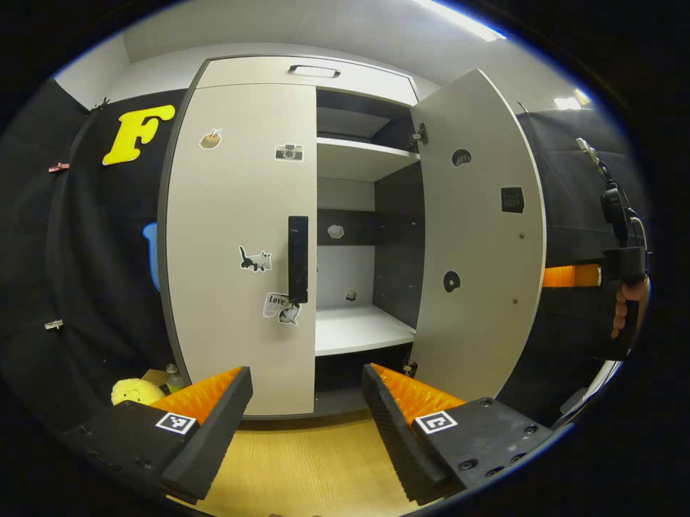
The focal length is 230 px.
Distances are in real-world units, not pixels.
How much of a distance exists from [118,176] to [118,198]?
103mm

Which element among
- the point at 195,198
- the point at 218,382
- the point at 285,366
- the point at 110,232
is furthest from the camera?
the point at 110,232

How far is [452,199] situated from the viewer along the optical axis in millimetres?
374

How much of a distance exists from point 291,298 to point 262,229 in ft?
0.433

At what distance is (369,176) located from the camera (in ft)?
2.094

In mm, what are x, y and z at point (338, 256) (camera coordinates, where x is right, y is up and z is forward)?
(-19, 6, 718)

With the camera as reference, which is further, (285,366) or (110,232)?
(110,232)

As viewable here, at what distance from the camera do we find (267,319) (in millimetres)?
359

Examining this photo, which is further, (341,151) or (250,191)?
(341,151)

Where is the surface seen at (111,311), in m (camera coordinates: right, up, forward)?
(-0.838, -0.228, 0.491)

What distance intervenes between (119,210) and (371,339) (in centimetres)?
92.0

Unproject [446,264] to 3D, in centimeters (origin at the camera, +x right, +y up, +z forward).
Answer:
(19.2, -1.2, 40.2)

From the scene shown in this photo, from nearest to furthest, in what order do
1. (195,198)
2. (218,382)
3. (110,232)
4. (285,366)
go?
1. (218,382)
2. (195,198)
3. (285,366)
4. (110,232)

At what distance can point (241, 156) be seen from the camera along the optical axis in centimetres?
32.2

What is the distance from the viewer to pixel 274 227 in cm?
35.1

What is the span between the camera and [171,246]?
0.294m

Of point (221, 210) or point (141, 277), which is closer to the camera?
point (221, 210)

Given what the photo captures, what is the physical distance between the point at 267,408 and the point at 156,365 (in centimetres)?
61.7

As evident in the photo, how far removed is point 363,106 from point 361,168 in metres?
0.191

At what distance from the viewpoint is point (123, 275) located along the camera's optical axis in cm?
52.0

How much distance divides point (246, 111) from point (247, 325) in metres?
0.445

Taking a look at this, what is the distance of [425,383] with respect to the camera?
0.429 m

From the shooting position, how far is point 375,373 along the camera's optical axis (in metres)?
0.130
